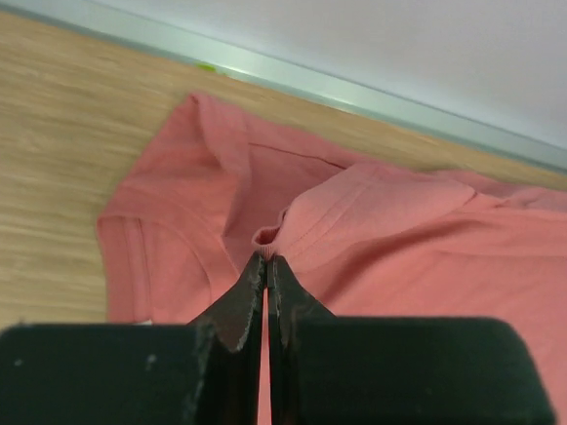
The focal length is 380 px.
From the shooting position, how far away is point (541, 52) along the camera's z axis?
0.280 m

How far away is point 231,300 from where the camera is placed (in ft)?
0.317

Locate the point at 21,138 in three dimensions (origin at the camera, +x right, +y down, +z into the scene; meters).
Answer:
(-0.180, -0.051, 0.259)

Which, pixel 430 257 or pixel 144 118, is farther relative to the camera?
pixel 430 257

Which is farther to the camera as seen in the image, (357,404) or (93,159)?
(93,159)

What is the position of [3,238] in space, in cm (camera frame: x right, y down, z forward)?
(-18.7, 1.7, 24.9)

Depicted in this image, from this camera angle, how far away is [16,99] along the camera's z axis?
0.260m

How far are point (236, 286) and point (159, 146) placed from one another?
20.1 centimetres

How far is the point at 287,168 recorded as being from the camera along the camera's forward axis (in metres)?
0.314

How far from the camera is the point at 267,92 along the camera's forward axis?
0.318 metres

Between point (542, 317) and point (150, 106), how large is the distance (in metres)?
0.427

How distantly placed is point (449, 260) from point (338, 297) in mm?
121

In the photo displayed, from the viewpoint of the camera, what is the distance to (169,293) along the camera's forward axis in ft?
0.921

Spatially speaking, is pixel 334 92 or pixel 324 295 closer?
pixel 324 295

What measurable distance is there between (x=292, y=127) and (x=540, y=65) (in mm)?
196

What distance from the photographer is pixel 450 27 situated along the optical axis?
0.873 ft

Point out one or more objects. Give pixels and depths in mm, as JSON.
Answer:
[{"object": "fabric", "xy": [384, 243], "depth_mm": 328}]

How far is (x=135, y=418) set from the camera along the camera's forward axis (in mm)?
29
